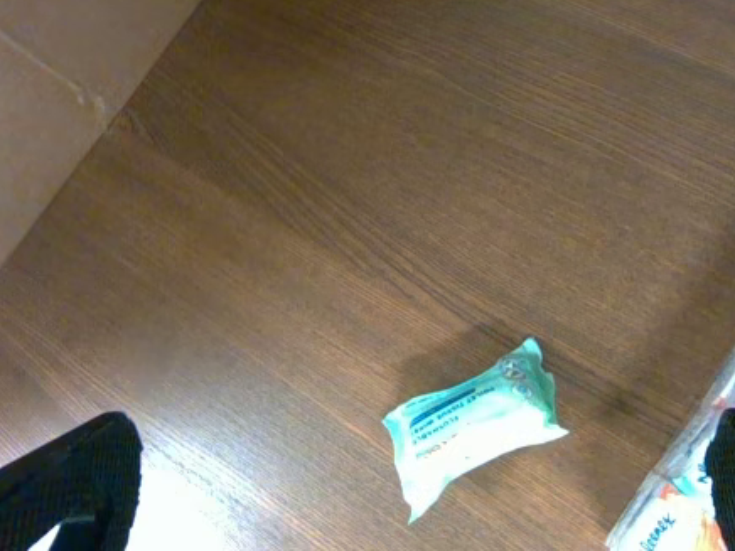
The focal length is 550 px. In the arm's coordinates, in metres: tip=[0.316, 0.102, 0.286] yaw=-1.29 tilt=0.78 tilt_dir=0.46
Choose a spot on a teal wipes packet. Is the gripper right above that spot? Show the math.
Teal wipes packet: pixel (471, 422)
Going straight down, the gripper lands at: (516, 429)
Gap right in the image: about -0.027 m
Gap up in the image: about 0.004 m
Image right, in the arm's axes = (cos(yaw), sin(yaw)) = (cos(-1.29), sin(-1.29)) = (0.277, -0.961)
Image up, in the arm's axes = (-sin(yaw), cos(yaw)) = (0.961, 0.277)
Move = gap right * image right + gap up * image up = -0.027 * (0.277, -0.961) + 0.004 * (0.961, 0.277) = (-0.004, 0.027) m
Goal = tip + move = (0.316, 0.102) + (-0.004, 0.027) = (0.312, 0.129) m
Length of the move = sqrt((-0.004)^2 + 0.027^2) = 0.027 m
Lined up (within 0.02 m)? 0.027 >= 0.02, so no
